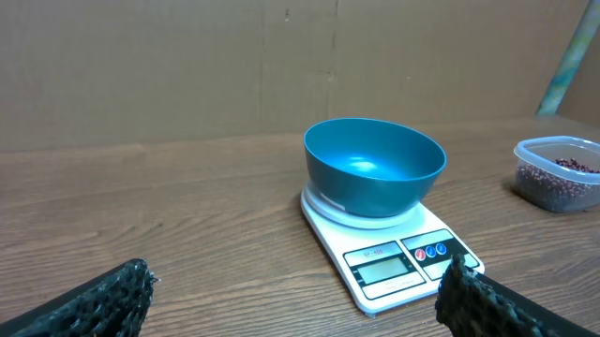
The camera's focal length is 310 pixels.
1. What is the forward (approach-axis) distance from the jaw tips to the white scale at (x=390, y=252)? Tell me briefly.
18.2 cm in the pointing direction.
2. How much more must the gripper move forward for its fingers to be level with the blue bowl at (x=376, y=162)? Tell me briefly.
33.2 cm ahead.
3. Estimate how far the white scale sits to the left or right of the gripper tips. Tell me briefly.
It's 9.5 cm to the right.
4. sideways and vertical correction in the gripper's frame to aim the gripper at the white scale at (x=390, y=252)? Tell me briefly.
Go 9.5 cm to the right and 15.0 cm down.
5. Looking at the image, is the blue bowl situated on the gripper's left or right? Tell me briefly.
Hmm, right.
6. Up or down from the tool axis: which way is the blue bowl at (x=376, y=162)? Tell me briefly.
You'd move down.
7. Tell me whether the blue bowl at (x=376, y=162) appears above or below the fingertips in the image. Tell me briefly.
The blue bowl at (x=376, y=162) appears above the fingertips in the image.
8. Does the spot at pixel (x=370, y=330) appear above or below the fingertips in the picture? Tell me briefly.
In the picture, the spot at pixel (x=370, y=330) is below the fingertips.
